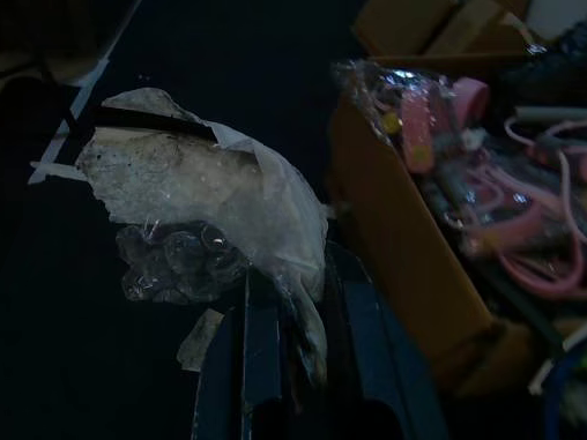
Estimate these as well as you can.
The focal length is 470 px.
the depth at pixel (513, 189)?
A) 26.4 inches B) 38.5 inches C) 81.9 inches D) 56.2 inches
A) 26.4 inches
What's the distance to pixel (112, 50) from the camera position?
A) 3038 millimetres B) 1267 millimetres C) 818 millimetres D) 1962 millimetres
B) 1267 millimetres
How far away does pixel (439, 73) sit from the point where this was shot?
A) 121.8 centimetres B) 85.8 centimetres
B) 85.8 centimetres
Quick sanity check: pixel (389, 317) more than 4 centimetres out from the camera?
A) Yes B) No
A) Yes
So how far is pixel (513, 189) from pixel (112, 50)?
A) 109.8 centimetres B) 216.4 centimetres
A) 109.8 centimetres
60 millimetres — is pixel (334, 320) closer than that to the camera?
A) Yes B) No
B) No
